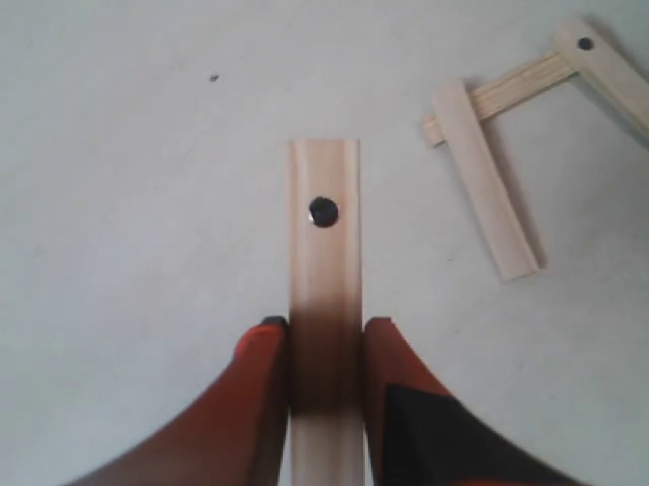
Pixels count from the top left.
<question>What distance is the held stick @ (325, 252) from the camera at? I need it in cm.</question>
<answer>Around 11.0cm.</answer>
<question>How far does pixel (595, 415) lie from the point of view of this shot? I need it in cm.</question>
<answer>Around 22.9cm.</answer>
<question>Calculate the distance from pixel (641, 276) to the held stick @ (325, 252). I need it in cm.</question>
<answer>Around 20.0cm.</answer>
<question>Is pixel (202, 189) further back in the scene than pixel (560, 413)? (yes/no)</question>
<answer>Yes.</answer>
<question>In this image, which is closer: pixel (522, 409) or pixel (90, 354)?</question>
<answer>Pixel (522, 409).</answer>
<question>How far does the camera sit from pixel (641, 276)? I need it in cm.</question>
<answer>Around 24.0cm.</answer>
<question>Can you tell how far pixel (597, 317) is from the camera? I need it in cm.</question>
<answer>Around 23.9cm.</answer>
